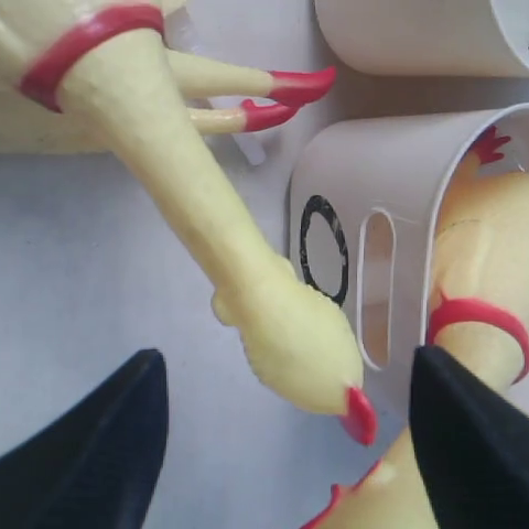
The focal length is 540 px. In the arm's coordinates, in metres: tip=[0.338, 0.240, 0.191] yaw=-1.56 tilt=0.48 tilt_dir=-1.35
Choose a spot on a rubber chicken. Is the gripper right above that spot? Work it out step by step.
Rubber chicken: at (89, 60)
Spot straight below the gripper: (111, 212)
Offset right in the picture ~ -0.025 m
Offset up in the picture ~ 0.071 m
Picture right, in the arm's axes = (cos(yaw), sin(yaw)) = (cos(-1.56), sin(-1.56)) = (0.011, -1.000)
Picture up, in the arm's axes = (-sin(yaw), cos(yaw)) = (1.000, 0.011)
Move = offset right * picture right + offset up * picture up = -0.025 * (0.011, -1.000) + 0.071 * (1.000, 0.011) = (0.071, 0.026) m
Target = tip + move = (0.338, 0.240) + (0.071, 0.026) = (0.409, 0.266) m
Distance to move = sqrt(0.071**2 + 0.026**2) = 0.076 m
Lined up (within 0.02 m)? 0.076 >= 0.02, so no
